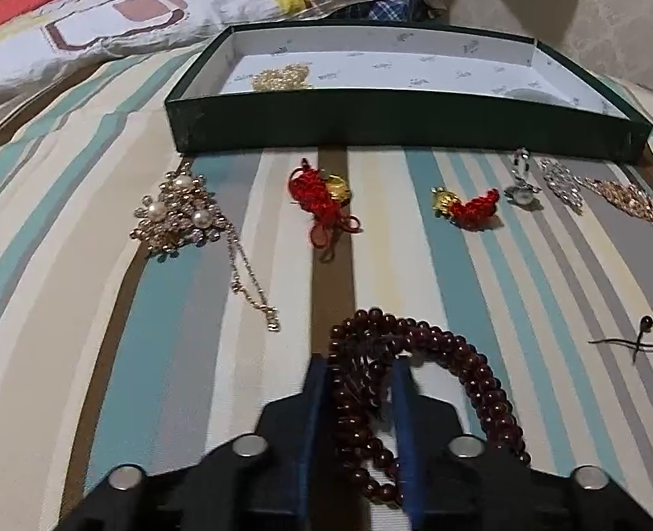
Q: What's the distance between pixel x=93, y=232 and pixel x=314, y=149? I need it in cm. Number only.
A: 13.2
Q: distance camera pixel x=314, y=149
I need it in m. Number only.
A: 0.233
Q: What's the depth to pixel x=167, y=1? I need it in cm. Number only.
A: 61.4
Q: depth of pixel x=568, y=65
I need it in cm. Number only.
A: 31.3
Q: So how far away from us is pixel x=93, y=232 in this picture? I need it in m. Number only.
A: 0.185
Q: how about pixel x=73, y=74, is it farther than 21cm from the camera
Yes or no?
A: yes
